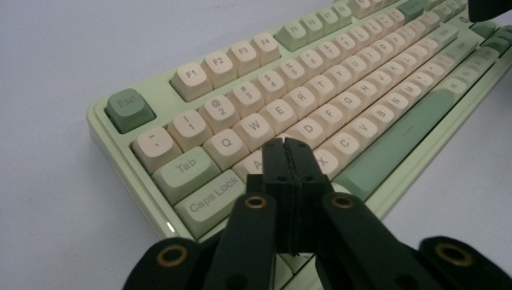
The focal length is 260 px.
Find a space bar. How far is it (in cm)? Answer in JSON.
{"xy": [364, 175], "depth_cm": 13.6}
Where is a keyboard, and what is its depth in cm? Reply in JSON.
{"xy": [364, 80], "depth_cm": 18.0}
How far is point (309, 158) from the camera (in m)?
0.083
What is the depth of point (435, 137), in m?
0.165
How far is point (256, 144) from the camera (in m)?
0.139
